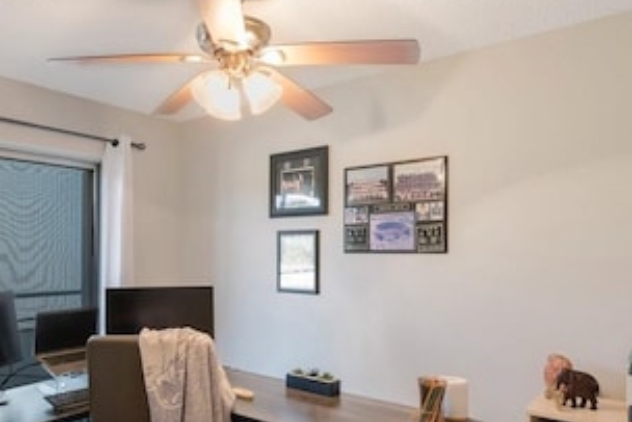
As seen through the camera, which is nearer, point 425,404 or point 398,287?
point 425,404

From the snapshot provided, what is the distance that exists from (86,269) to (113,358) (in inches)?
77.7

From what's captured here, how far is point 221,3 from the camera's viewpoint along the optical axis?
1626 millimetres

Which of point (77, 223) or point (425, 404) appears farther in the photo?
point (77, 223)

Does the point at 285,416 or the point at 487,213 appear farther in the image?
the point at 487,213

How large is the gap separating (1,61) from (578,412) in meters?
3.24

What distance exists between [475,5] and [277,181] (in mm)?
1588

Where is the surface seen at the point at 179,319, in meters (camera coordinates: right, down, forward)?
(-0.76, 0.59, 2.70)

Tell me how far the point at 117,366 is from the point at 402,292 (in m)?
1.69

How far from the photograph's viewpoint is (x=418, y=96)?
3022 mm

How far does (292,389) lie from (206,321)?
0.69 metres

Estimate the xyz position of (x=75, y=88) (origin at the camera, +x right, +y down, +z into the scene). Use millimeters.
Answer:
(-1552, -778, 3170)

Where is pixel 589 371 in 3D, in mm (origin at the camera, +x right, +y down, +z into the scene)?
(1185, 731, 2501)

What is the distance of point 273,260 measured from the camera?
351cm

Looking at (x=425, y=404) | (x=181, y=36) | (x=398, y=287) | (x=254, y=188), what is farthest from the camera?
(x=254, y=188)

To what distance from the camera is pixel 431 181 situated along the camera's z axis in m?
2.94

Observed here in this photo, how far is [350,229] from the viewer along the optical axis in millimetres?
3171

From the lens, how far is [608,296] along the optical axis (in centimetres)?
250

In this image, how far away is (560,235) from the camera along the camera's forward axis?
2614 millimetres

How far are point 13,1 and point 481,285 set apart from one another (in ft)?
8.33

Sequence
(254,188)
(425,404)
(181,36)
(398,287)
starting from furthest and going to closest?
(254,188), (398,287), (181,36), (425,404)

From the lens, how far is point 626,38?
2551mm

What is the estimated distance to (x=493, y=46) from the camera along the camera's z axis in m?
2.84
